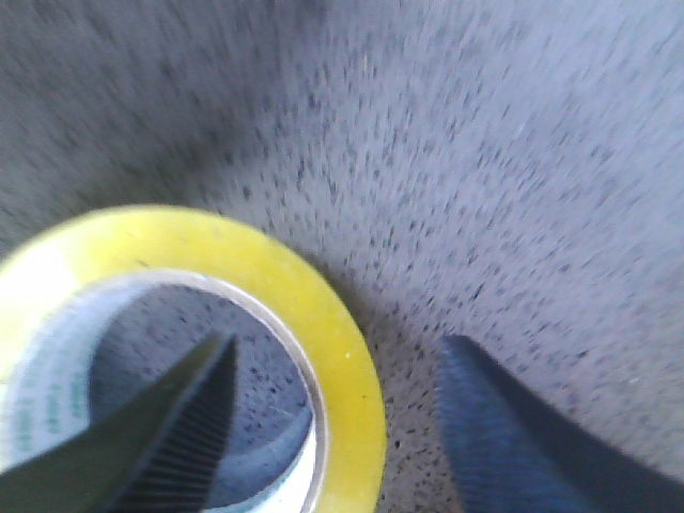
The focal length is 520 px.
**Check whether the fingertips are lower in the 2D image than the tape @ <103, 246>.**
Yes.

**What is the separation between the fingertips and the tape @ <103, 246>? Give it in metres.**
0.068 metres.

